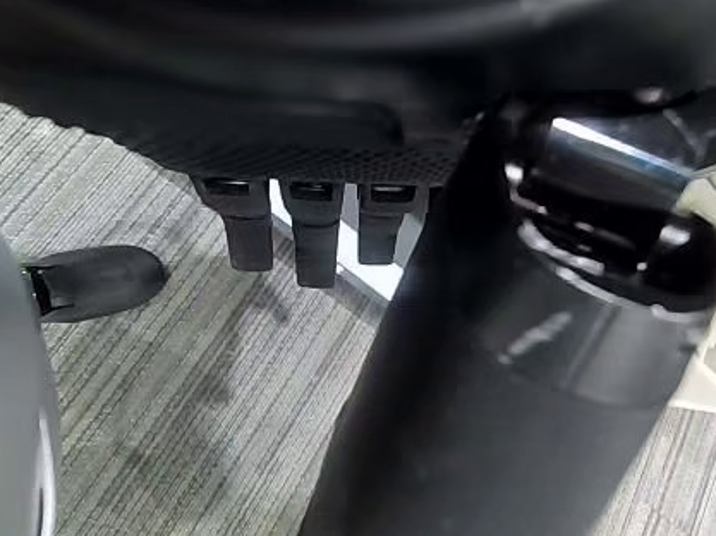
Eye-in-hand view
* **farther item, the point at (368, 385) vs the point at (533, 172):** the point at (368, 385)
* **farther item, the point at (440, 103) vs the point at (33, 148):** the point at (33, 148)
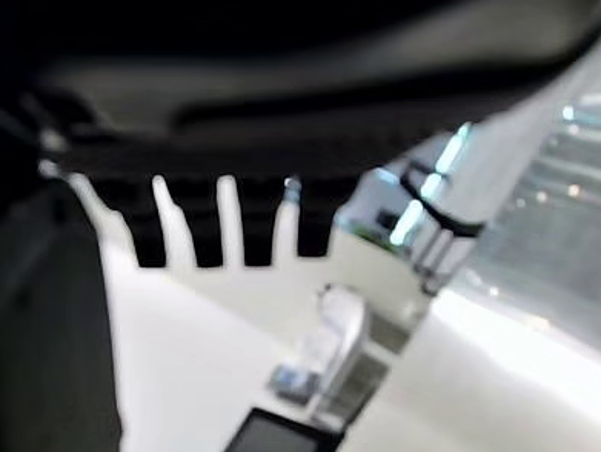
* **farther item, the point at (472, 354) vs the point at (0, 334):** the point at (472, 354)
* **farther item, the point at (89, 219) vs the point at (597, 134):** the point at (597, 134)
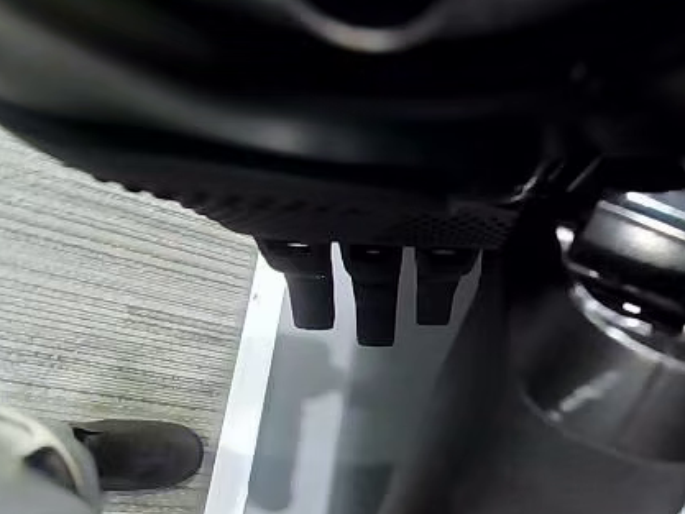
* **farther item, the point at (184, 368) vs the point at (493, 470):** the point at (184, 368)
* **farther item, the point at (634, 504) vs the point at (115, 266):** the point at (115, 266)
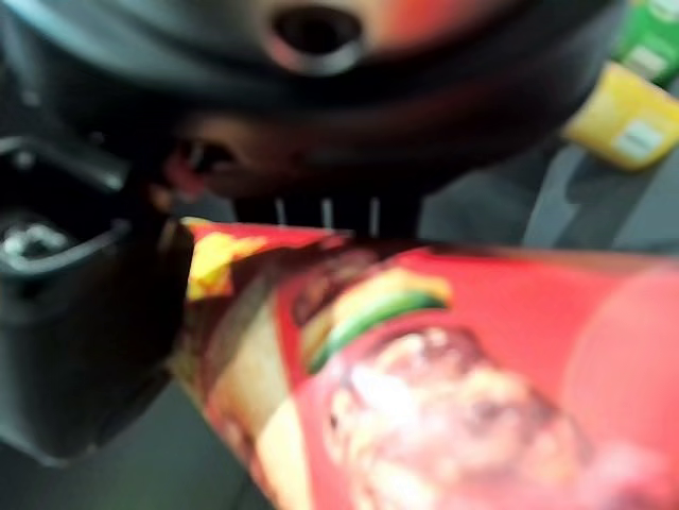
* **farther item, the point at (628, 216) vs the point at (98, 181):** the point at (628, 216)
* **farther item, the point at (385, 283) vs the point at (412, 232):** the point at (412, 232)
